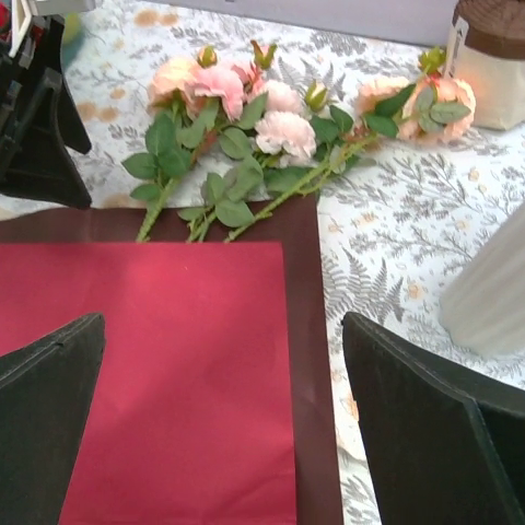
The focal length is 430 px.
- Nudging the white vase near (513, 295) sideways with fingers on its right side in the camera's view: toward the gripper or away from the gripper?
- Toward the gripper.
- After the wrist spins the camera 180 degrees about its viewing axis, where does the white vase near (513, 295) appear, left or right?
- Left.
